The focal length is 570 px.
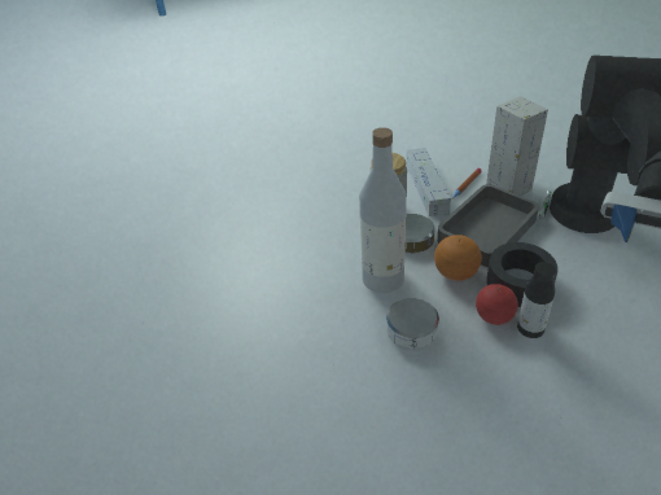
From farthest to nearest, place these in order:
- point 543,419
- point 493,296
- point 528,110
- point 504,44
1. point 504,44
2. point 528,110
3. point 493,296
4. point 543,419

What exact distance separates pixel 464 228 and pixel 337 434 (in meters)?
0.500

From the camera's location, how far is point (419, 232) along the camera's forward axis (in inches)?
42.00

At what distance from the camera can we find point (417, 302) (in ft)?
3.067

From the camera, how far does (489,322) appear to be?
35.94 inches

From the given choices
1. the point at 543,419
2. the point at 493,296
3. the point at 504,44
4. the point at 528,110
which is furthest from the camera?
the point at 504,44

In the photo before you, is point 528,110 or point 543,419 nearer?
point 543,419

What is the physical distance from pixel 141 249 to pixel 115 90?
2.493ft

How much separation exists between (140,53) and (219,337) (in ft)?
4.218

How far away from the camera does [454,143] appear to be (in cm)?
136.1

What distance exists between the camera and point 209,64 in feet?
5.868

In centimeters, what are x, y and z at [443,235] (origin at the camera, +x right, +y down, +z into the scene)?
(21.4, -2.3, 106.7)

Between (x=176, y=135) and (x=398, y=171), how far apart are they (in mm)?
666

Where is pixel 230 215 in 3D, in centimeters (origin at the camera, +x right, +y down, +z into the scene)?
(-20.9, -6.6, 120.0)

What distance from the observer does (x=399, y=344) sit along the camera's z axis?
0.906 metres

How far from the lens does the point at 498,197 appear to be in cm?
116.7

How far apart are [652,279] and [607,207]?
0.952 feet

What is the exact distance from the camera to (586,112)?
3.046 feet

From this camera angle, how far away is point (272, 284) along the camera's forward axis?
1039 millimetres

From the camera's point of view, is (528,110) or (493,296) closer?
(493,296)

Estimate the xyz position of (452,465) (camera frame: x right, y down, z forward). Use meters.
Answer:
(0.163, 0.291, 0.760)

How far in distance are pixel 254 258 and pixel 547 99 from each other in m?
0.937
